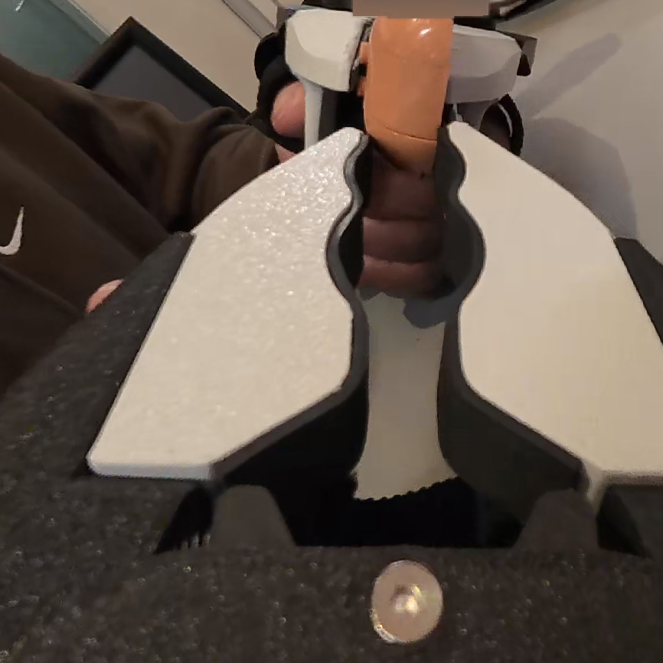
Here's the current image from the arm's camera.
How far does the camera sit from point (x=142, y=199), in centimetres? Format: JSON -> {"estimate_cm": 41.5}
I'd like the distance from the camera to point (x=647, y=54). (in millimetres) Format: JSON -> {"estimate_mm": 259}
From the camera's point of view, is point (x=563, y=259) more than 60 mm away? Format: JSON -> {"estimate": true}
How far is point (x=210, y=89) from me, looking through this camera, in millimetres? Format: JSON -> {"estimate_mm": 781}
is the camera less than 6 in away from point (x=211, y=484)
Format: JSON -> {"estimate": true}
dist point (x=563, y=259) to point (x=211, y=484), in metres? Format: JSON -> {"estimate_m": 0.055}
